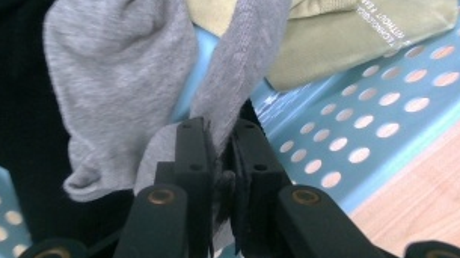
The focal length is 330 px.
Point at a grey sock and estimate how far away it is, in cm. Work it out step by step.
Location: (121, 43)
Edge pixels: (53, 87), (190, 67)
Size in pixels = sqrt((190 - 53)^2 + (87 - 67)^2) = 138 px
Actual size: about 6.7 cm
Depth = focal length * actual size / size in pixels = 330 * 6.7 / 138 = 16.0 cm
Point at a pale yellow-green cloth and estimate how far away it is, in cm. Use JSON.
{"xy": [404, 12], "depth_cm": 15.1}
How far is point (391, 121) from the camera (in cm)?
13.2
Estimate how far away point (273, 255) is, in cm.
7.7
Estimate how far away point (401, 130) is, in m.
0.125
